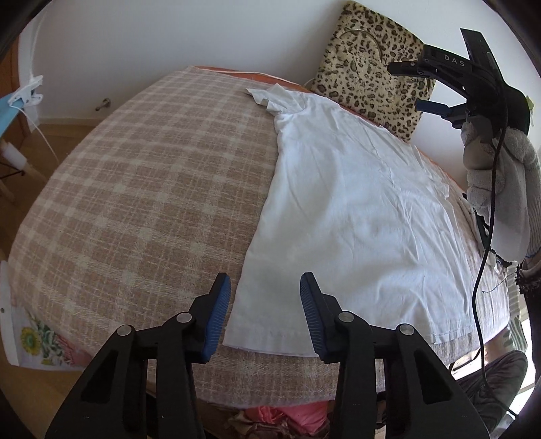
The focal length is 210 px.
Input: The white T-shirt at (355, 209) is how far from the camera?
Output: roughly 22.8 centimeters
Input: Find the depth of the bed at (135, 189).
Output: roughly 17.1 centimeters
Input: Okay, point (292, 156) versus point (142, 325): which one's closer to the camera?
Output: point (142, 325)
Input: What's the 3D distance point (311, 299) to the bed at (135, 189)?
Output: roughly 18.2 centimeters
Input: Say which is nearer to the lens: point (291, 302) or point (311, 299).
Output: point (311, 299)
Input: Work out how much farther point (114, 160) lies from the camera than point (263, 307) does.
Output: roughly 4.0 centimeters
